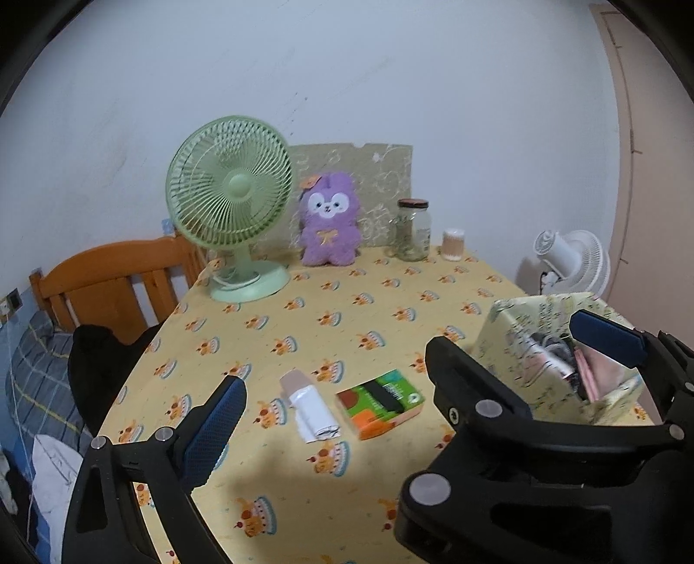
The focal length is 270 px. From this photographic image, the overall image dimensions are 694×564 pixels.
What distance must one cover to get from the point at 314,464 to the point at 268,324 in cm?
24.1

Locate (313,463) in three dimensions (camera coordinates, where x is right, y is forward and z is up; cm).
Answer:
(-3.2, 20.4, -14.0)

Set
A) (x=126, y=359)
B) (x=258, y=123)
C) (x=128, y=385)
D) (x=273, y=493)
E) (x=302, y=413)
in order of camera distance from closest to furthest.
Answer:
(x=273, y=493)
(x=302, y=413)
(x=128, y=385)
(x=258, y=123)
(x=126, y=359)

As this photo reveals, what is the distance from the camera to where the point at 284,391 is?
0.280 m

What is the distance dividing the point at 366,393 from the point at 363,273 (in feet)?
1.107

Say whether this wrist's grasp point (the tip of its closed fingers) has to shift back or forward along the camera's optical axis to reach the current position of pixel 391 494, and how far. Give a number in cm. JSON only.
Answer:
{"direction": "forward", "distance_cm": 4.5}

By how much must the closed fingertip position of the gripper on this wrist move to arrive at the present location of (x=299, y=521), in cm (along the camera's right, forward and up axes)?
(-4.0, 2.4, -13.5)

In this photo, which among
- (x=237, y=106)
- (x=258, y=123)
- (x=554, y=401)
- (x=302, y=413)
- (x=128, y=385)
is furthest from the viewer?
(x=237, y=106)

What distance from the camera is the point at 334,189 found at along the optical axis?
22.36 inches

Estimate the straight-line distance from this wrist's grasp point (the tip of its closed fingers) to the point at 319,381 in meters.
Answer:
0.176

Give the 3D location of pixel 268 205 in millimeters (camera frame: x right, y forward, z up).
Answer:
(-134, 403, 161)

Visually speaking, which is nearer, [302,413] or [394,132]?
[302,413]

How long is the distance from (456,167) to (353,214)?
33.4 cm

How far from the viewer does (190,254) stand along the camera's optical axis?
23.63 inches

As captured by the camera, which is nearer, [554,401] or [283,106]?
[554,401]

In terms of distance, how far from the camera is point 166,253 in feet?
1.929

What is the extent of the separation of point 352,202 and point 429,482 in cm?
59.1

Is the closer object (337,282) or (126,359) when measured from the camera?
(337,282)

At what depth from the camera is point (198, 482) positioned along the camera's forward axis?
0.208ft

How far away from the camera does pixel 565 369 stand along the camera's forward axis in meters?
0.168

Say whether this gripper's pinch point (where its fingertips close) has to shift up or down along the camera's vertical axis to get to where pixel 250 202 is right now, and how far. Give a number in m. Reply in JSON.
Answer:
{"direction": "up", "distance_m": 0.189}

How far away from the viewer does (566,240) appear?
2.126ft

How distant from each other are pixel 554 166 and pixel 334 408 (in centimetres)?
100.0

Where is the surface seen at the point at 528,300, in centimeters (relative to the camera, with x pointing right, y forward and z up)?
(19.4, 24.4, 0.4)

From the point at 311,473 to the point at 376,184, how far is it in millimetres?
629

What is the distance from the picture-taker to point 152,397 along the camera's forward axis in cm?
25.3

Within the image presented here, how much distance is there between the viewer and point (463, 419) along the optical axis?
2.44 inches
